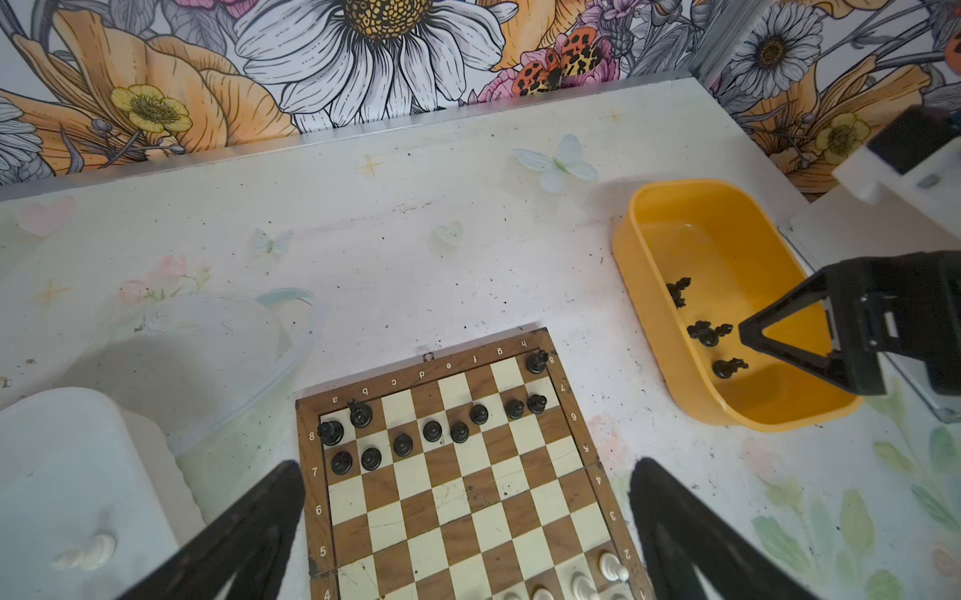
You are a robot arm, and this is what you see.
Suppose someone rolled the black chessmen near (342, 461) directly at the white chessman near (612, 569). Would it head toward the right or left of the photo?
=> right
Trading the positions of the white chessman and the black chessmen, which of them, the white chessman or the black chessmen, moves to the left?
=> the white chessman
